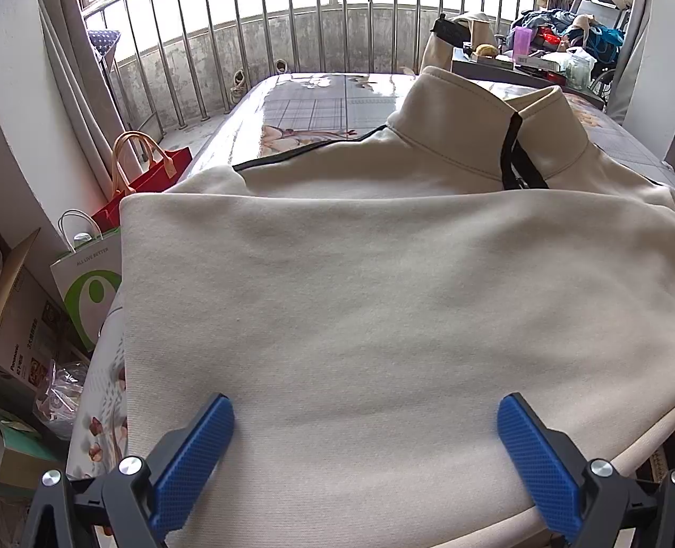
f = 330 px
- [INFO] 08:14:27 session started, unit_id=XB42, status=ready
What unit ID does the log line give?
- The log line gives the unit ID as XB42.
- Next, the distance between the white paper bag at (88,282) and the red bag at (149,176). I need it in centimetres.
- about 37.6 cm
- Is it the table at (308,107) or the spot at (445,197) that's farther from the camera?
- the table at (308,107)
- If I'm looking through this camera, how far away is the red bag at (149,176), in centimetres?
- about 82.2 cm
- From the camera, how far is the point at (388,293), in centimetres?
- about 13.4 cm
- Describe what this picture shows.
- A gripper with two blue-padded fingers is at a cream garment laid on a patterned surface, with bags and boxes to the left, a metal railing behind, and a pile of assorted items at the back right.
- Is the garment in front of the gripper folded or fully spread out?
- The garment is partly folded, with its lower part turned up over the front.
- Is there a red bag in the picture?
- Yes, there is a red bag on the left side.
